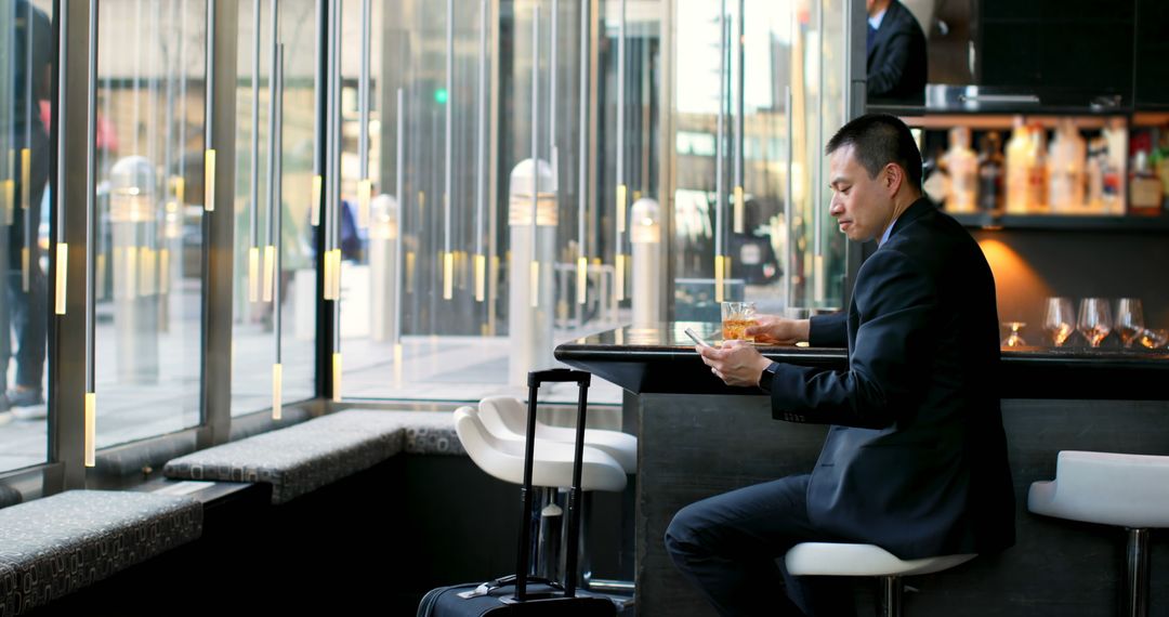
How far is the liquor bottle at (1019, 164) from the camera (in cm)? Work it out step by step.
Opposite edges: (1019, 116), (1019, 213)
True span ≈ 38.6 cm
Apparent span = 213 − 116 = 97 px
Focal length ≈ 1280 px
Distance = focal length × true span ÷ apparent span = 1280 × 38.6 ÷ 97 = 509.4 cm
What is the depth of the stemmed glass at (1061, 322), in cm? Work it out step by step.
Opposite edges: (1059, 297), (1059, 347)
True span ≈ 15.8 cm
Apparent span = 347 − 297 = 50 px
Distance = focal length × true span ÷ apparent span = 1280 × 15.8 ÷ 50 = 404.5 cm
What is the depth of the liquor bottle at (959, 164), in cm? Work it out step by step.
Opposite edges: (961, 125), (961, 213)
True span ≈ 34.6 cm
Apparent span = 213 − 125 = 88 px
Distance = focal length × true span ÷ apparent span = 1280 × 34.6 ÷ 88 = 503.3 cm
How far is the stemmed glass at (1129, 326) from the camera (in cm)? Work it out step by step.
Opposite edges: (1129, 297), (1129, 348)
True span ≈ 15.0 cm
Apparent span = 348 − 297 = 51 px
Distance = focal length × true span ÷ apparent span = 1280 × 15.0 ÷ 51 = 376.5 cm
